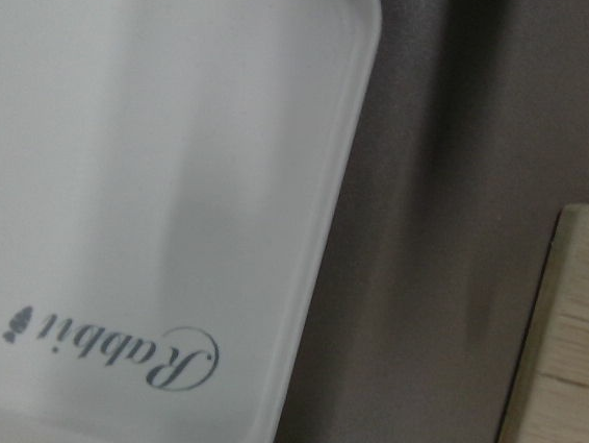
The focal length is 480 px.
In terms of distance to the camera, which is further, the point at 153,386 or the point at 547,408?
the point at 153,386

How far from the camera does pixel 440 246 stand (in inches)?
7.44

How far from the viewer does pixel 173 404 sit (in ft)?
0.644

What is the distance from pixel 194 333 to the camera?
0.195 m

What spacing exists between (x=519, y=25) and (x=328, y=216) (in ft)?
0.348

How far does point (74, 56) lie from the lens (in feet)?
0.647

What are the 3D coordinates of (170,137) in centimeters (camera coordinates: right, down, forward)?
(-5.0, -3.4, 19.5)

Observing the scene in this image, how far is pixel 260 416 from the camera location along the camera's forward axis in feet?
0.635

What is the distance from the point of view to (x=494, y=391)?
188 mm

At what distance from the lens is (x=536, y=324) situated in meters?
0.181

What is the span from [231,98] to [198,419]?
5.10 inches

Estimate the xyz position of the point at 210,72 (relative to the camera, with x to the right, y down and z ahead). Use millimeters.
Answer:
(-34, -60, 193)

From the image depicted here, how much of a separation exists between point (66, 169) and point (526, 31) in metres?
0.192

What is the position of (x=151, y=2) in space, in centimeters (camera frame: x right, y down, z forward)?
(-5.8, -8.8, 19.5)

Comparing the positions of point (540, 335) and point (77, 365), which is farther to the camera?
point (77, 365)

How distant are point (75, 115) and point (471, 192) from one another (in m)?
0.162

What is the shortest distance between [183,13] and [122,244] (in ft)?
0.316

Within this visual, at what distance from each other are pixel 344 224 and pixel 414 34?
0.262 ft

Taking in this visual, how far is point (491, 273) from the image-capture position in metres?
0.188

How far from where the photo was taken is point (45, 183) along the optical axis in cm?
19.8
